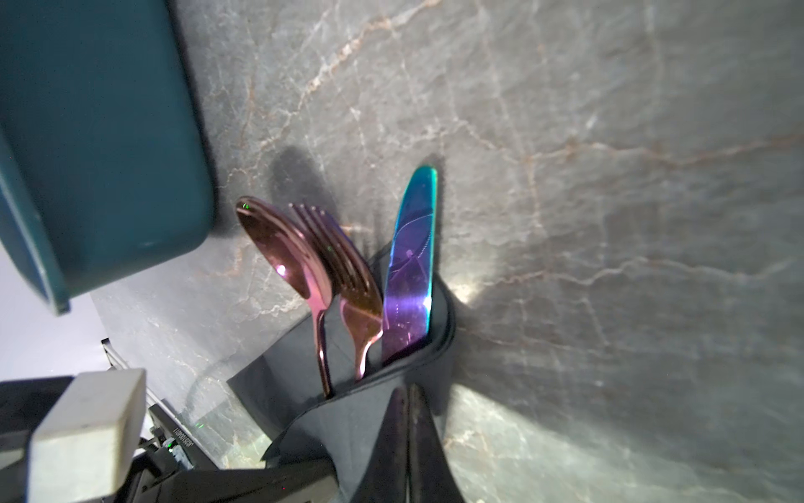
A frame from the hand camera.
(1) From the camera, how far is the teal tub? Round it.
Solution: about 4 inches
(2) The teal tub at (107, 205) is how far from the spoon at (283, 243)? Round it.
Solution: about 3 inches
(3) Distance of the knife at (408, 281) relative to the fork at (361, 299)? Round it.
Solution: about 1 inch
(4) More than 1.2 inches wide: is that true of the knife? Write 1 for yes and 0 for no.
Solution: 0
